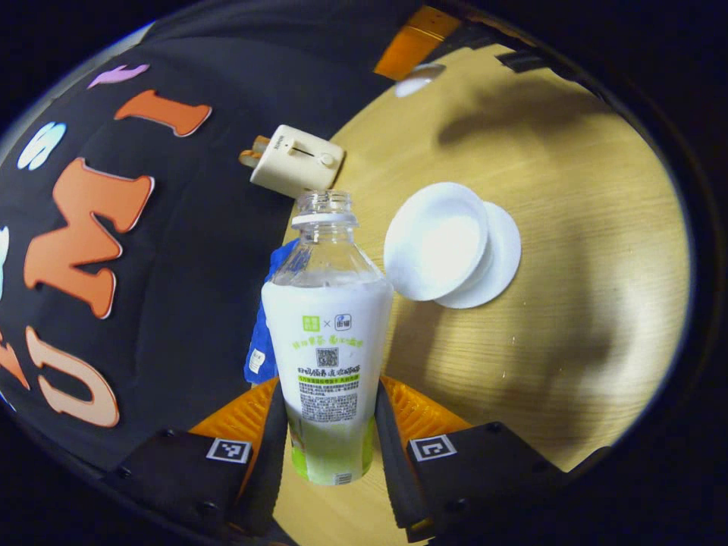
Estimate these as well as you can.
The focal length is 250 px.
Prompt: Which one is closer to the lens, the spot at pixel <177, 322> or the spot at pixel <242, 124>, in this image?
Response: The spot at pixel <177, 322>

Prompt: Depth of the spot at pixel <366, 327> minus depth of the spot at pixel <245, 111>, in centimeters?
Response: About -46.1 cm

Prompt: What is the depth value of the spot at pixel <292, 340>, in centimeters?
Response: About 9.4 cm

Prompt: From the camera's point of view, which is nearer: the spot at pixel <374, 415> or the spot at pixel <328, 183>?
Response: The spot at pixel <374, 415>

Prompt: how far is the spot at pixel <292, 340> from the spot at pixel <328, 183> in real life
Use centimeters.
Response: About 47.9 cm

